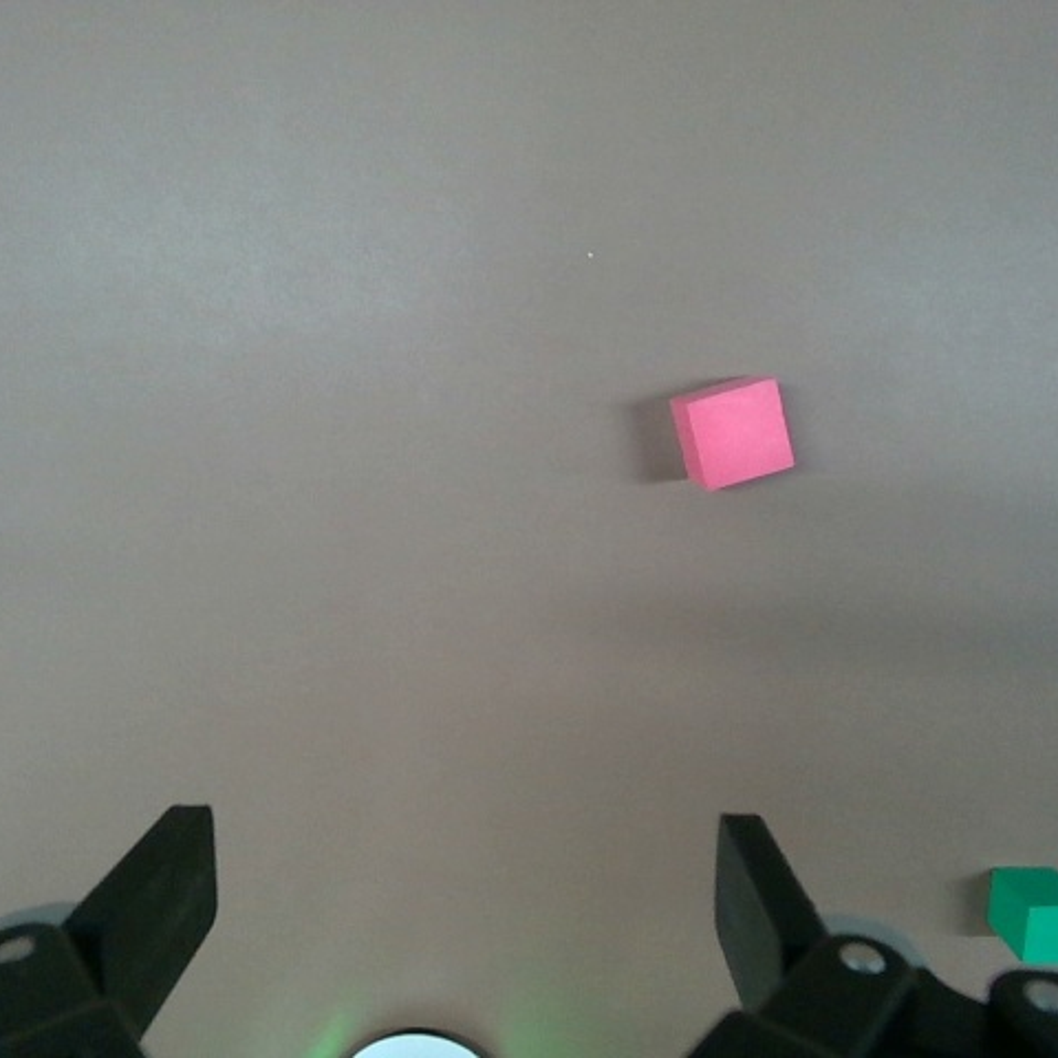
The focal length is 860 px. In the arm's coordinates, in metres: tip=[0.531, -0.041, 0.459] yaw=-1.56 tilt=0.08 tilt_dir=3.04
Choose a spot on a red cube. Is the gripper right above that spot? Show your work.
Red cube: at (730, 430)
Going straight down, the gripper lands at: (512, 518)
Error right in the image ≈ 0.143 m
Error up in the image ≈ 0.063 m
Image right, in the arm's axes = (cos(yaw), sin(yaw)) = (cos(-1.56), sin(-1.56)) = (0.011, -1.000)
Image up, in the arm's axes = (-sin(yaw), cos(yaw)) = (1.000, 0.011)
Move = error right × image right + error up × image up = 0.143 × (0.011, -1.000) + 0.063 × (1.000, 0.011) = (0.065, -0.142) m
New position = tip + move = (0.531, -0.041) + (0.065, -0.142) = (0.596, -0.183) m
Distance to move = √(0.065² + (-0.142)²) = 0.156 m
Lined up (within 0.02 m)? 0.156 ≥ 0.02, so no
